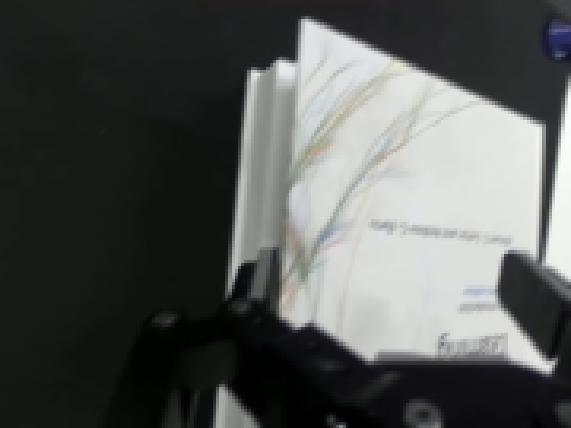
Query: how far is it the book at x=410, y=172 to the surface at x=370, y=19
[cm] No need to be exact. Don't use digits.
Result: ten centimetres
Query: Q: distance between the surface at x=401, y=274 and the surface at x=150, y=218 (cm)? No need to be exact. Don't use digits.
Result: thirteen centimetres
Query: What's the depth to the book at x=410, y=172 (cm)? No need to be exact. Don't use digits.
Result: twenty-one centimetres
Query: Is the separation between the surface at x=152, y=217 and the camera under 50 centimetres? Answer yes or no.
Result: yes
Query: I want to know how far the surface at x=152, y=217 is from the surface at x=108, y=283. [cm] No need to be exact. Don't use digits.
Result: three centimetres
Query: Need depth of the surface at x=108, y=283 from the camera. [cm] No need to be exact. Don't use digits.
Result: nineteen centimetres
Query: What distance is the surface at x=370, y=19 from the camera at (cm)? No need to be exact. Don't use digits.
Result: twenty-four centimetres
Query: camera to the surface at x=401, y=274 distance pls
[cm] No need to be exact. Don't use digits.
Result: twenty centimetres
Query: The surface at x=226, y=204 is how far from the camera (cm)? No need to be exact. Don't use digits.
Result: twenty-one centimetres
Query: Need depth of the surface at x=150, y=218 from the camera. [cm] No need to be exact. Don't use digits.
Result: nineteen centimetres
